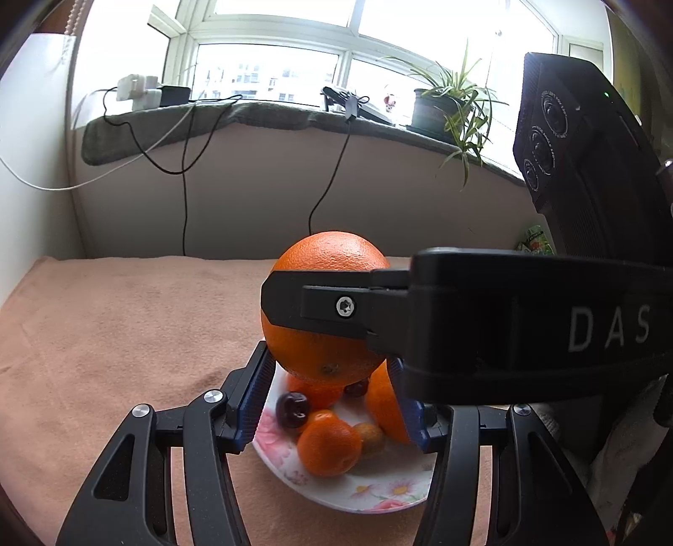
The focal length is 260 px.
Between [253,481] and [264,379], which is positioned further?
[253,481]

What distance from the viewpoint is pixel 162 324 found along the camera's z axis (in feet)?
0.69

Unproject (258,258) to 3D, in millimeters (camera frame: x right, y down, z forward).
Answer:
(-135, -40, 469)

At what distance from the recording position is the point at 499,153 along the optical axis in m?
1.31

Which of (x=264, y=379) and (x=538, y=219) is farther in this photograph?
(x=538, y=219)

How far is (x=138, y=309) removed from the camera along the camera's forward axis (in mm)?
214

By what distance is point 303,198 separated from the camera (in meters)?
0.43

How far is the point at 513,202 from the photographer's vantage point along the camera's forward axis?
1.873ft

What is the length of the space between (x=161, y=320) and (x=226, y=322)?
68mm

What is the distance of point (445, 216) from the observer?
537mm

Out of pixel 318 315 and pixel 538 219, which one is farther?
pixel 538 219

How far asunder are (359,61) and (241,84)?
542 mm

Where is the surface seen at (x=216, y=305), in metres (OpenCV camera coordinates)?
(-0.118, 0.027, 0.248)

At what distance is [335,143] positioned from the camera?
1.270ft

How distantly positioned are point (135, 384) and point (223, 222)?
1.038ft

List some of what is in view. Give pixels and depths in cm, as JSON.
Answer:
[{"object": "dark cherry", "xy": [293, 409], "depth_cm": 14.5}]

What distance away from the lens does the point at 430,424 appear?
0.217 ft

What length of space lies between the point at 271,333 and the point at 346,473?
0.11 metres
